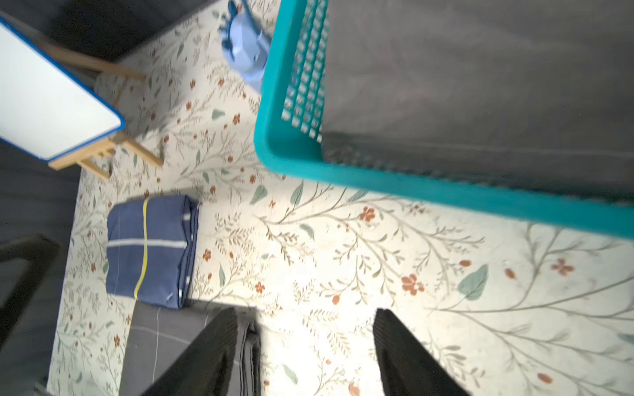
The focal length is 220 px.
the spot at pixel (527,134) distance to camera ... 0.144 m.
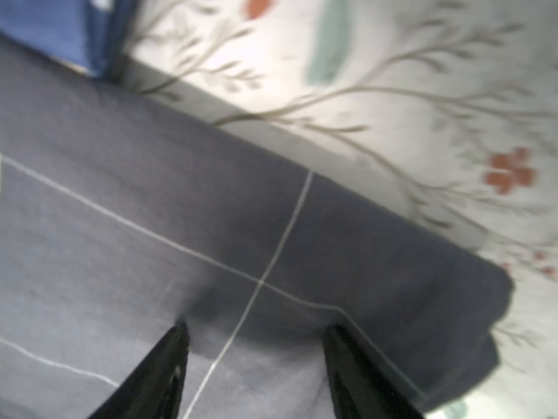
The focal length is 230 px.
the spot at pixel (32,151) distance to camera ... 0.068 m.
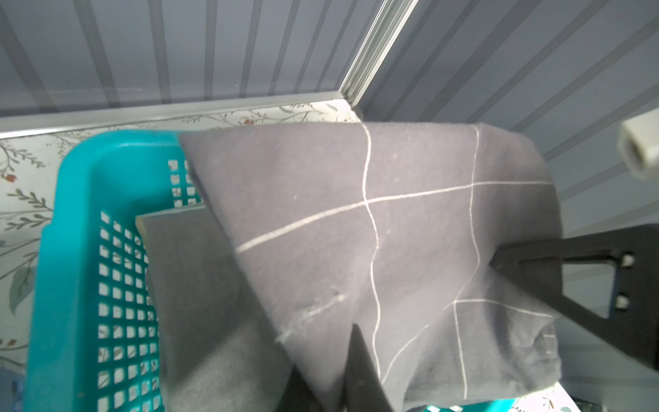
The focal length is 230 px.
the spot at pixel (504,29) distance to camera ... 0.329 m.
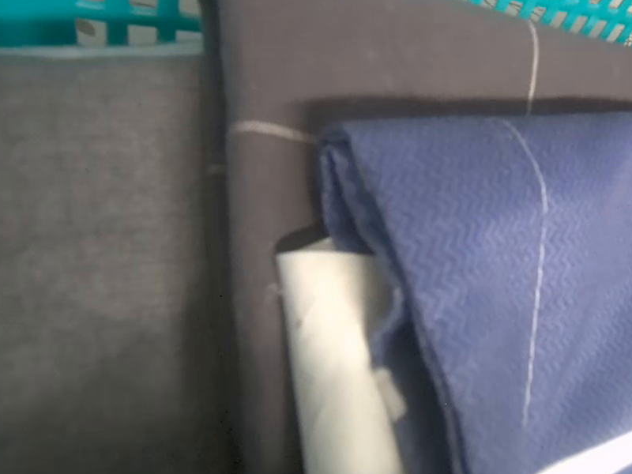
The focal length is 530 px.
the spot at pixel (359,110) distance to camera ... 0.098 m.
